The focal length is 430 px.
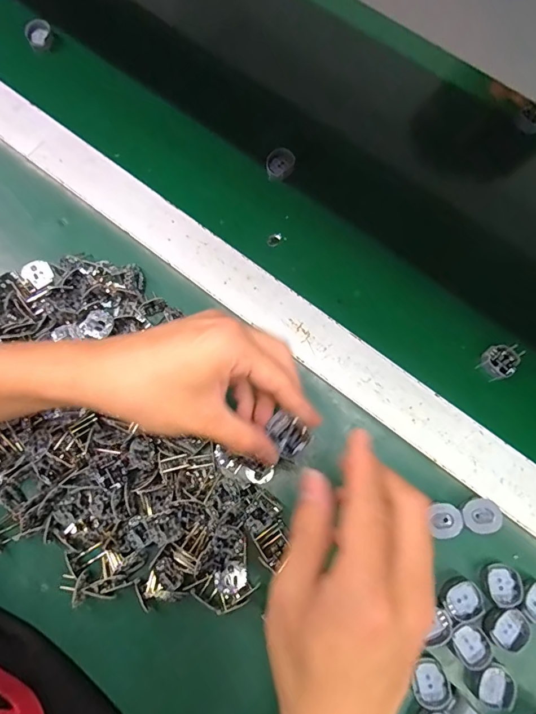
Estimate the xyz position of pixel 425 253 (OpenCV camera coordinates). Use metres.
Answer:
(0.383, -0.252, 1.047)

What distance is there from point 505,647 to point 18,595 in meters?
0.36

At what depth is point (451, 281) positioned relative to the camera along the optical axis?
1.03 meters

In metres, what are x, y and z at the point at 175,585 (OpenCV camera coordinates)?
(-0.065, 0.162, 0.305)

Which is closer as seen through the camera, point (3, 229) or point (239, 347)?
point (239, 347)

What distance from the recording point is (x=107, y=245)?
1.315ft

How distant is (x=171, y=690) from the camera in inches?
11.98

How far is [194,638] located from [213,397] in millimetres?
199

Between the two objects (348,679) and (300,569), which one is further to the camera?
(300,569)

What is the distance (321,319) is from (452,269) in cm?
76.3

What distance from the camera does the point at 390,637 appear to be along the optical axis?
0.18m

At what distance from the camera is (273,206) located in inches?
16.73

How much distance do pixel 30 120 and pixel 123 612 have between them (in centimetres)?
47.1

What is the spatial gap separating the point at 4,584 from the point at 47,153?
0.39m

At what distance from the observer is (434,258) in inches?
41.22

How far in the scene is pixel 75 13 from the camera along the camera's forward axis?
1.23 metres

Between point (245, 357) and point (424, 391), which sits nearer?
point (245, 357)

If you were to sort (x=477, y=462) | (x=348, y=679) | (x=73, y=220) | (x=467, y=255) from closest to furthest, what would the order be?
(x=348, y=679)
(x=477, y=462)
(x=73, y=220)
(x=467, y=255)

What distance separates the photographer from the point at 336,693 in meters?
0.18

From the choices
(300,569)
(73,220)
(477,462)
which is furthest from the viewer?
(73,220)

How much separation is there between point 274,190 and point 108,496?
315mm

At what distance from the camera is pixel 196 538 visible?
12.36 inches

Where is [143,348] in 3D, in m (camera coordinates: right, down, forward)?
(-0.068, -0.005, 0.236)
